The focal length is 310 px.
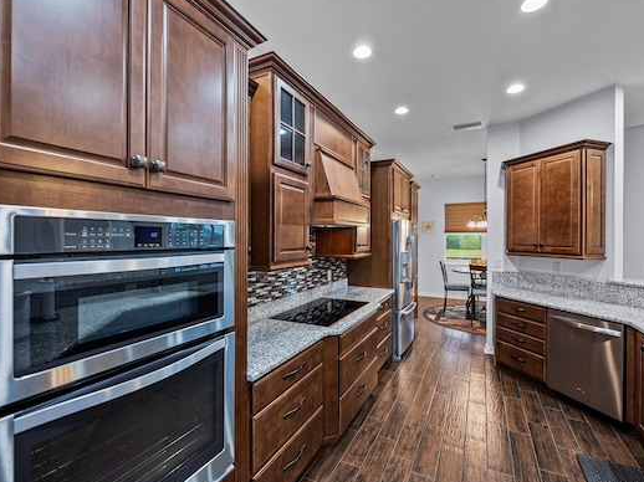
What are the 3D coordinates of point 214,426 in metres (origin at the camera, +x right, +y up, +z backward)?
(-0.44, -0.76, -1.27)

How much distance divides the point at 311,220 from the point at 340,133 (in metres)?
1.02

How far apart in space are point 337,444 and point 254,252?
1.57m

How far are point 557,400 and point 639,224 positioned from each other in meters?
2.70

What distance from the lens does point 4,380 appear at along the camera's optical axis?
713 millimetres

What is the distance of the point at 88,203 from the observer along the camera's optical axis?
889 mm

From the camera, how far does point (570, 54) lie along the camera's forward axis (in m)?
2.45

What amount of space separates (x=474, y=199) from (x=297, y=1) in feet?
21.7

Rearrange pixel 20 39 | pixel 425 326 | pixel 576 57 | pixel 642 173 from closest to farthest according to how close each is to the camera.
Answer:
pixel 20 39 < pixel 576 57 < pixel 642 173 < pixel 425 326

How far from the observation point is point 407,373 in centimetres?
349

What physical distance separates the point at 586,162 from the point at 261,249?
3181 mm

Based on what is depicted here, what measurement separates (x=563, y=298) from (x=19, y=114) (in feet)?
13.8

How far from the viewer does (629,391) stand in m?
2.38

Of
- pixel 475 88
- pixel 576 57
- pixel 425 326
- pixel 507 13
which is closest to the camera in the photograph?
pixel 507 13

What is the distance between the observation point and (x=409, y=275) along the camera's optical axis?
13.9 ft

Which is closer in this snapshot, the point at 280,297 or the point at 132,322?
the point at 132,322

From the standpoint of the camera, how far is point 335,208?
7.98 ft

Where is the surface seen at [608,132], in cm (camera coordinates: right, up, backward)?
(278, 105, -301)

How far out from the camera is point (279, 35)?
2195 mm

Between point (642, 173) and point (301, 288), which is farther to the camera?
point (642, 173)

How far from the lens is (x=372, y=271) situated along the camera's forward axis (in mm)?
3890

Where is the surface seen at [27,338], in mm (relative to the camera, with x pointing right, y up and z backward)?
(-718, -239, -758)

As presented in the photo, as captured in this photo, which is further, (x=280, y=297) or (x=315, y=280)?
(x=315, y=280)
